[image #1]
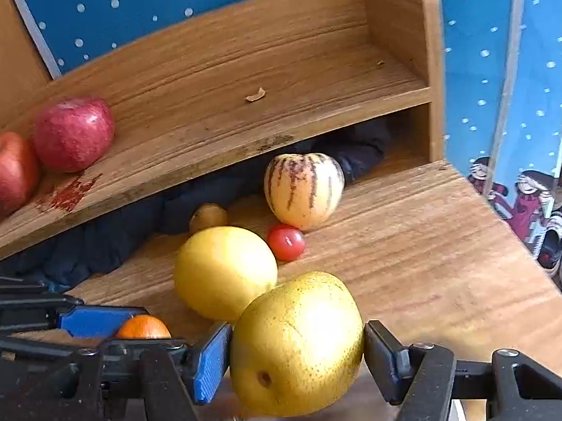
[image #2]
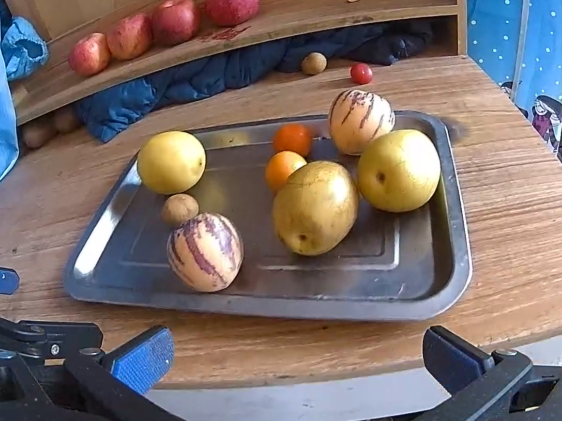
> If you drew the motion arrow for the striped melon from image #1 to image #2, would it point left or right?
left
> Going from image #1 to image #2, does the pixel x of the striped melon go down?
yes
